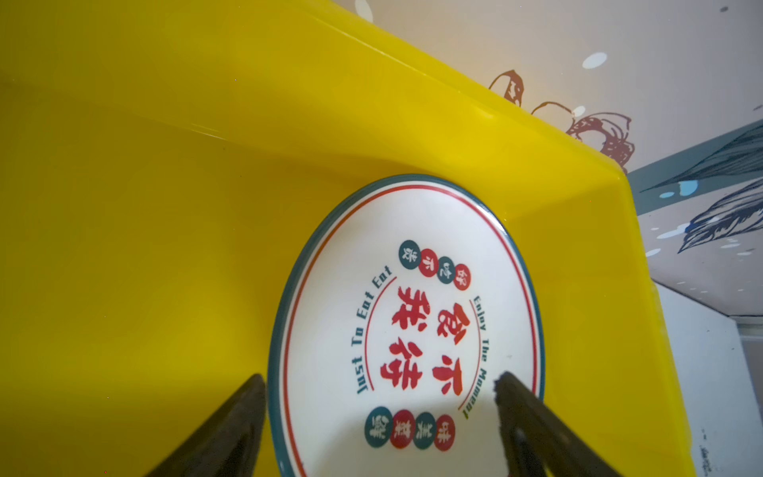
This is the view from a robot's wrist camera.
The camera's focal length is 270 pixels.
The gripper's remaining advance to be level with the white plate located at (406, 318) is 2.5 inches.
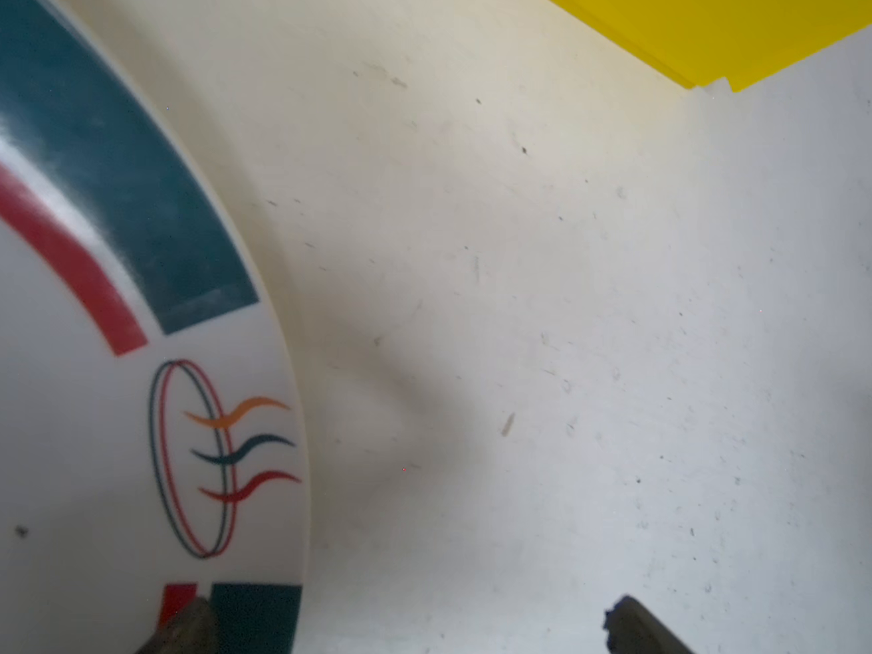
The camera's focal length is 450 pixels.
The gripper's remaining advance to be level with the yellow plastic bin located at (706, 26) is 5.8 inches.
